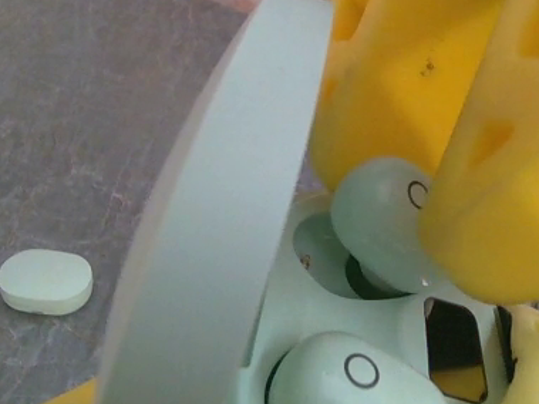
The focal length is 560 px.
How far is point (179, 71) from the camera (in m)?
0.634
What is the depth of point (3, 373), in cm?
35.4
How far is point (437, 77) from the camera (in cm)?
9.3
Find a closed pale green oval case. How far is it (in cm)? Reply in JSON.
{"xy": [44, 282], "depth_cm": 38.0}
